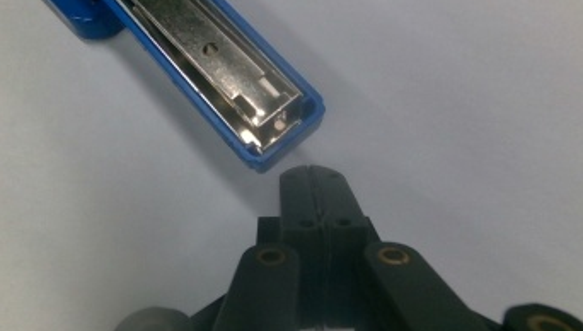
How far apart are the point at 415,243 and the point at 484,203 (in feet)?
0.09

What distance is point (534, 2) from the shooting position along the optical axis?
14.2cm

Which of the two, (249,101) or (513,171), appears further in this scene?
(513,171)

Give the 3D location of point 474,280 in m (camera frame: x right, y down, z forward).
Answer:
(0.057, 0.036, 0.117)

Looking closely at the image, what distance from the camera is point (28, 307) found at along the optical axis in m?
0.11

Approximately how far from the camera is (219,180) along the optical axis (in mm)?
123

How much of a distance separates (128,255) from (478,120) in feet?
0.41

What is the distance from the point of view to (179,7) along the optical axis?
0.328 ft

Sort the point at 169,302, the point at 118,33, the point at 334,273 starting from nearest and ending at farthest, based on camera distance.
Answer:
the point at 334,273, the point at 169,302, the point at 118,33

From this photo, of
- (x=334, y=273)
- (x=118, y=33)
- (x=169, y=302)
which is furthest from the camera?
(x=118, y=33)

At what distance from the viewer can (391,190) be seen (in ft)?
0.41

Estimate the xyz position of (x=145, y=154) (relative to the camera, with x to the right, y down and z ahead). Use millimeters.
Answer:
(-50, -4, 124)

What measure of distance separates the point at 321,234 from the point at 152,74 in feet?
0.30

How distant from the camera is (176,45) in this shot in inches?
3.80

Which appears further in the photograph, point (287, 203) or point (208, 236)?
point (208, 236)

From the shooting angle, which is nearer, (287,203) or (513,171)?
(287,203)

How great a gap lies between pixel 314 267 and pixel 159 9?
0.259ft

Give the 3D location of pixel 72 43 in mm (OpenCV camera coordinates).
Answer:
(-81, -45, 134)

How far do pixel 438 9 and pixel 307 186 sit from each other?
94 mm

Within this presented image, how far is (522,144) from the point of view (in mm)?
128

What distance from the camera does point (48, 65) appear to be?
0.13m

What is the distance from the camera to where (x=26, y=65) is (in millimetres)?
132
